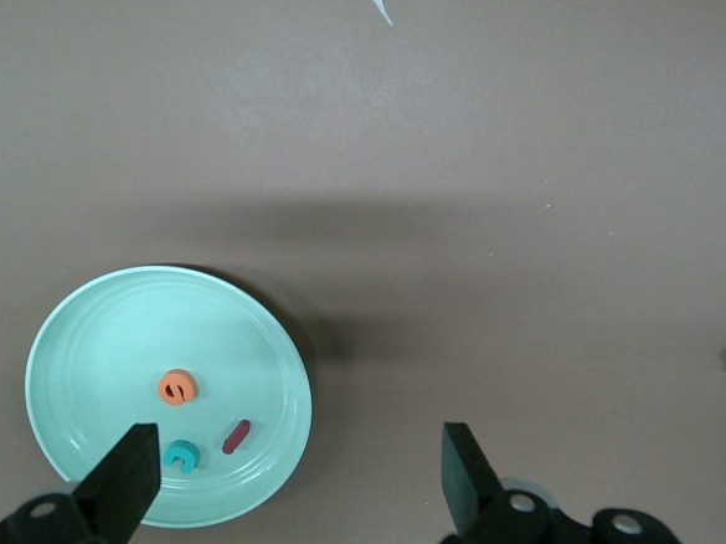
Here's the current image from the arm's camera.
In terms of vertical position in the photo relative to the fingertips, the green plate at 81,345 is further up.
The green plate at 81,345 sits 24 centimetres from the gripper's fingertips.
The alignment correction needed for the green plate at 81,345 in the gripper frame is 17 centimetres to the left and 2 centimetres down.
